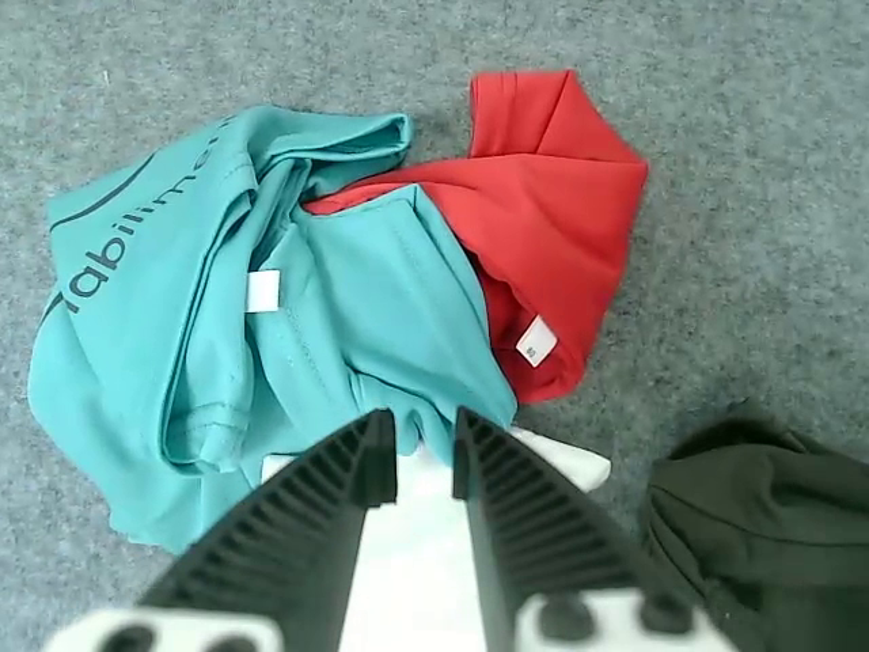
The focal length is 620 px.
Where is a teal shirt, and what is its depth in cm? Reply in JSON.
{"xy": [272, 313], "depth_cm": 18.0}
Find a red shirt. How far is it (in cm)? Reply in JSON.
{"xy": [562, 190], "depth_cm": 19.6}
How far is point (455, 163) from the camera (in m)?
0.202
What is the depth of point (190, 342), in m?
0.180
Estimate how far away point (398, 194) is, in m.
0.191
